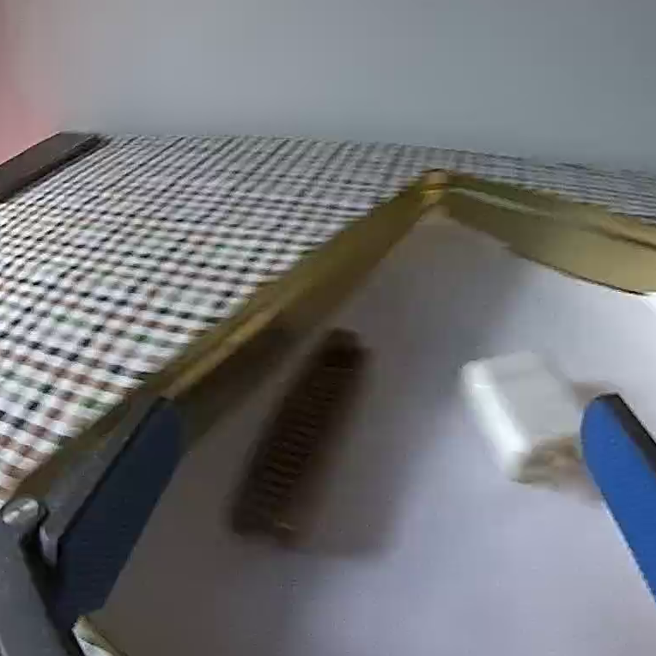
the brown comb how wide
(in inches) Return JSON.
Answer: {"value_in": 0.9}
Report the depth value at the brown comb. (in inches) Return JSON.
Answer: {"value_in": 5.8}
